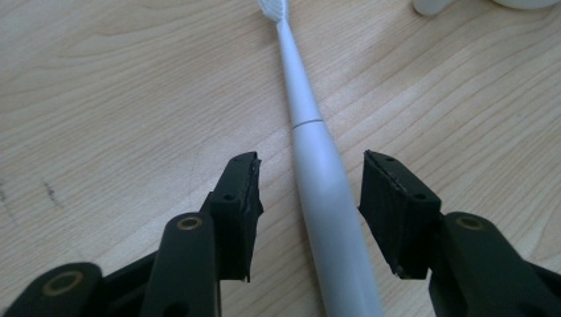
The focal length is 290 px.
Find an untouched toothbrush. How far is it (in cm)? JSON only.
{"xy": [323, 198], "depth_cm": 13.0}
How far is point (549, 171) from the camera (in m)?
0.154
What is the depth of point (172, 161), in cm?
15.0
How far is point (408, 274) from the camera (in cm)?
7.7
